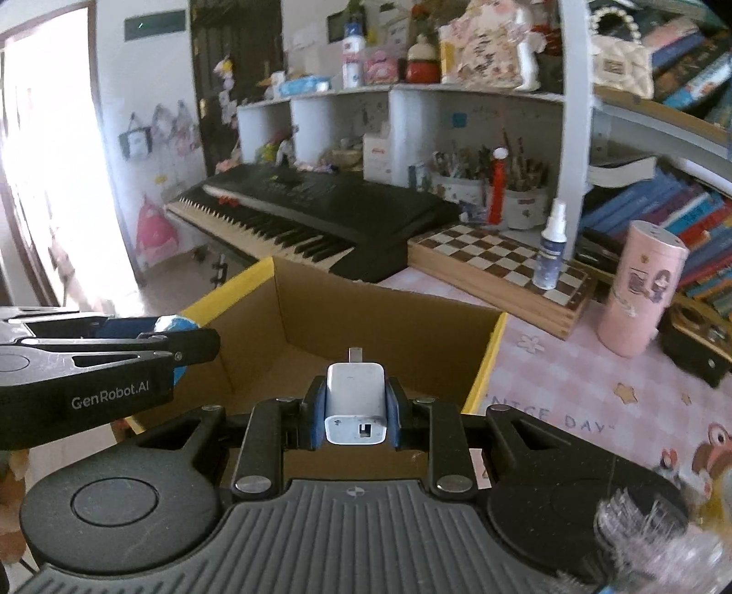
From the camera's point of view, is the chessboard near <499, 261> or the spray bottle near <551, 247> farther away?
Answer: the chessboard
When you look at this photo, can you tell me which of the two, the pink desk mat near <572, 379> or the white charger plug near <356, 402>, is positioned farther away from the camera that took it?
Answer: the pink desk mat
Along the viewing direction, how far away is the pink cylinder near <641, 293>? Round it.
Answer: approximately 30 cm
Depth to point <139, 168>, please. Round it.
Answer: approximately 185 cm
Which is further into the scene, point <518, 199> or point <314, 347>?
Answer: point <518, 199>
How far is point <341, 575> from me, looking through this camera? Round it.
Answer: approximately 4 cm
How far back is point <109, 250> relative to point <543, 344>, as seen by the camera? Round it.
Answer: approximately 177 cm
Give the 3D distance separating the pink desk mat near <572, 379> and the white charger plug near <356, 402>. Round it.
Answer: approximately 32 cm
